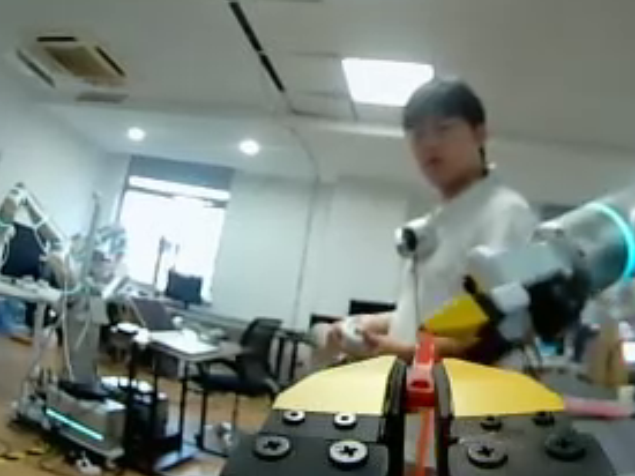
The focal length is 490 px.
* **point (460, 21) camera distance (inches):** 93.2
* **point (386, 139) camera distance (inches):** 161.3
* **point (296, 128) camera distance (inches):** 164.0
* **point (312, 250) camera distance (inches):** 208.0
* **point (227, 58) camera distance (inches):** 128.2
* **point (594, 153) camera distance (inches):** 144.1
